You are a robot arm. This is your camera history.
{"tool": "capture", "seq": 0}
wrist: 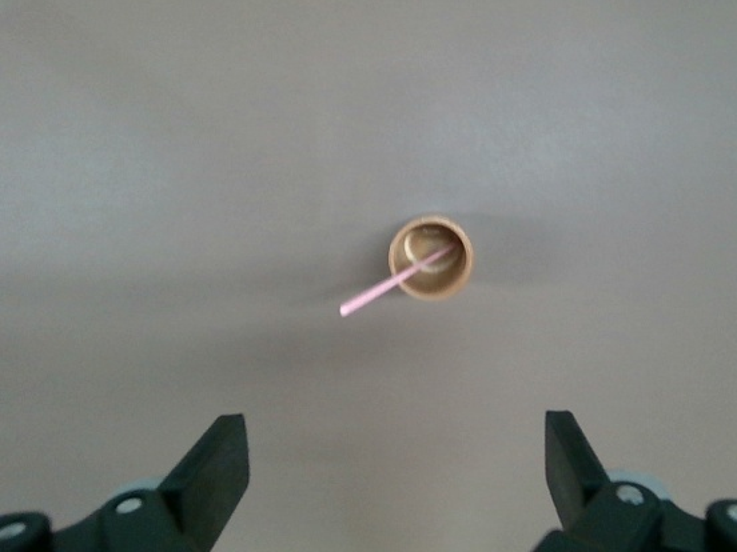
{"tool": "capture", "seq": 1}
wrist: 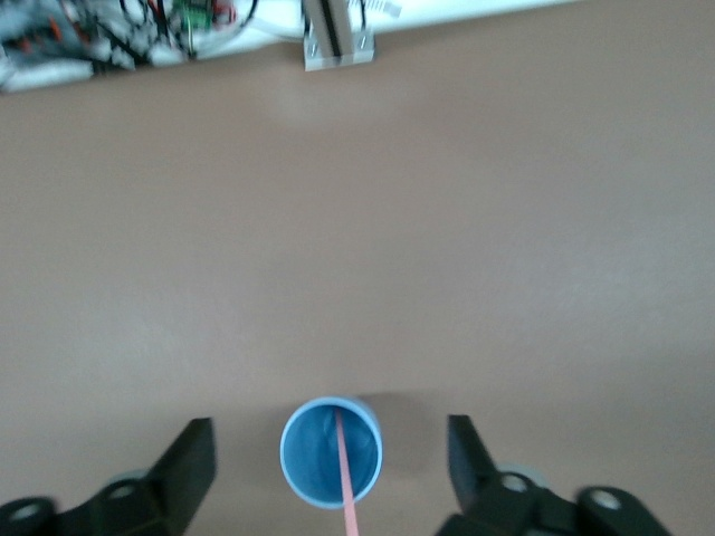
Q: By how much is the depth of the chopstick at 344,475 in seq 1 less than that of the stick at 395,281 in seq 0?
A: 6.5 inches.
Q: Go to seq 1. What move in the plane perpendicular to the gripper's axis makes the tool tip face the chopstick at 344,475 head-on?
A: Right by 0.0 inches, down by 4.7 inches.
